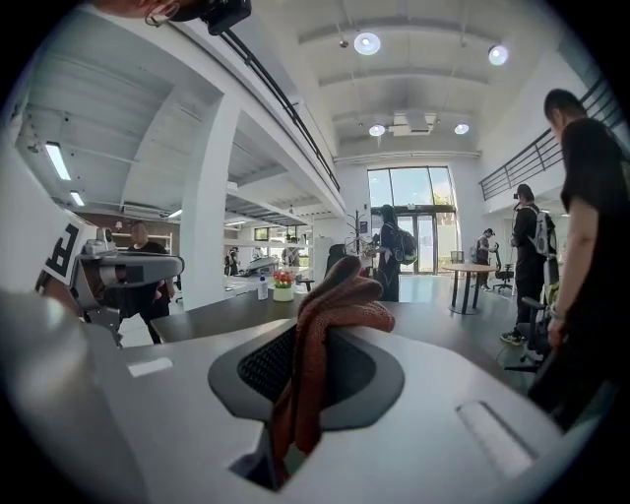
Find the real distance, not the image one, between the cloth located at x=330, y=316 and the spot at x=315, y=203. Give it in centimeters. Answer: As the crow flies, the cloth located at x=330, y=316 to the spot at x=315, y=203 is 415.2 cm.
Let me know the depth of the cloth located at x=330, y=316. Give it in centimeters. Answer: Relative to the camera, the cloth located at x=330, y=316 sits at a depth of 8.5 cm.
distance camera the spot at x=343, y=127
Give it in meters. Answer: The distance from the camera to the spot at x=343, y=127 is 4.319 m.
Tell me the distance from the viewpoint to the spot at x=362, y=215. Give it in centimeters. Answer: The distance from the camera to the spot at x=362, y=215 is 499.4 cm.
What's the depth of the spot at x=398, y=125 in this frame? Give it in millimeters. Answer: The distance between the lens and the spot at x=398, y=125 is 3461 mm.
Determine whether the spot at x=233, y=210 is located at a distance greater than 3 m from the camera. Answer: No.
